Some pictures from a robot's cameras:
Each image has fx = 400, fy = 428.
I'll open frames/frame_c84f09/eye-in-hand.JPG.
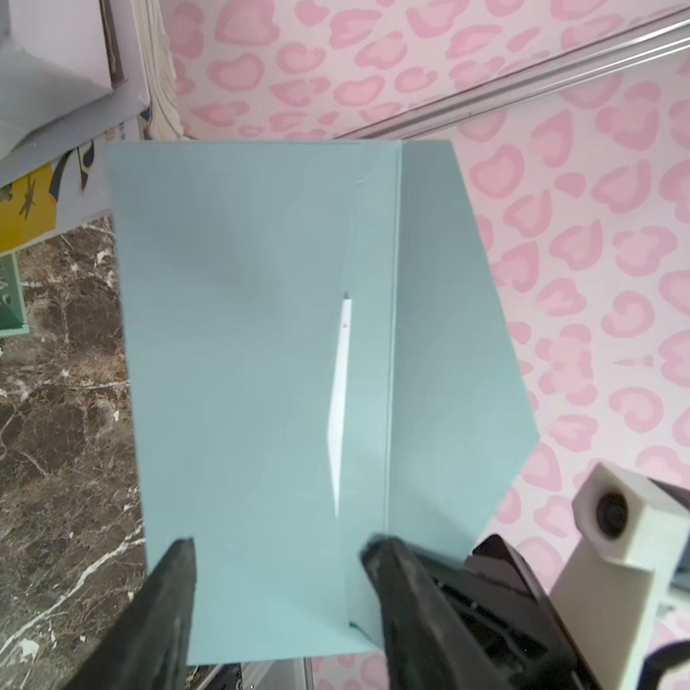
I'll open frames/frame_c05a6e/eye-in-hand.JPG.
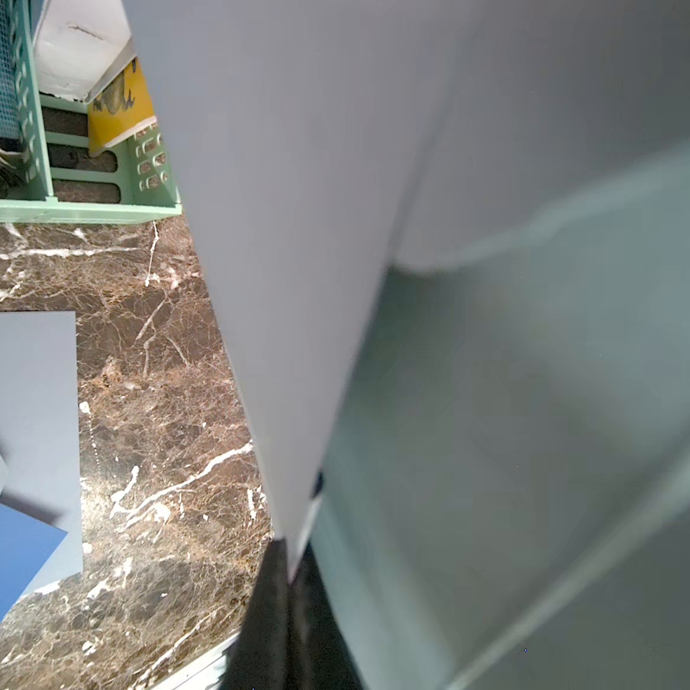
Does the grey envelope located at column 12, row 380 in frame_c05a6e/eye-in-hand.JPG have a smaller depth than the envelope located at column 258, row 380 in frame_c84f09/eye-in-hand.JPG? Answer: No
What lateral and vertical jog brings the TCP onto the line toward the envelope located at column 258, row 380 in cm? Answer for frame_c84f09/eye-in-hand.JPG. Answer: left by 1.2, up by 0.2
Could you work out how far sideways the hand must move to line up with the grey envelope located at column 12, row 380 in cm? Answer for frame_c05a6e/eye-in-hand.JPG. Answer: left by 21.3
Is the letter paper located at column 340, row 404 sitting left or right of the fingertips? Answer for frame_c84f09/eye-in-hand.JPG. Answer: right
